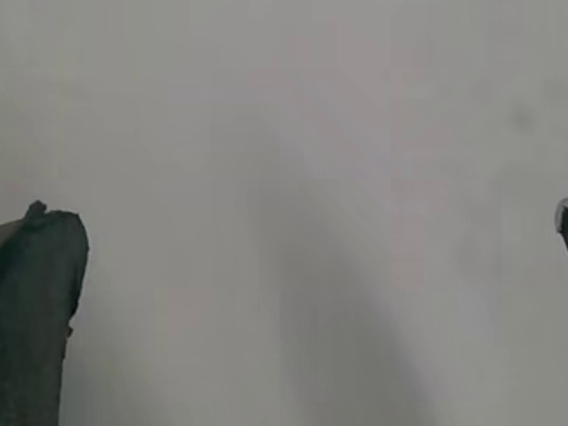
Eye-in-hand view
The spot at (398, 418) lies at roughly 0.141 m from the camera.
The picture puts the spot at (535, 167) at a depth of 0.166 m.
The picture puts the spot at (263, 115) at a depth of 0.160 m.
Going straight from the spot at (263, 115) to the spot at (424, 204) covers 0.043 m.
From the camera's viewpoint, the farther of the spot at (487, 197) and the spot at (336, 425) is the spot at (487, 197).
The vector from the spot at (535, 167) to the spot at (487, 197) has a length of 0.016 m.
